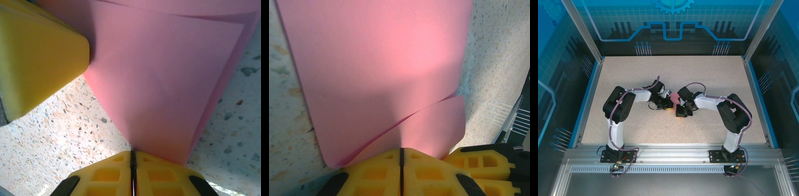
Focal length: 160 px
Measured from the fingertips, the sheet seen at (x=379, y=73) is 5.3 cm away.
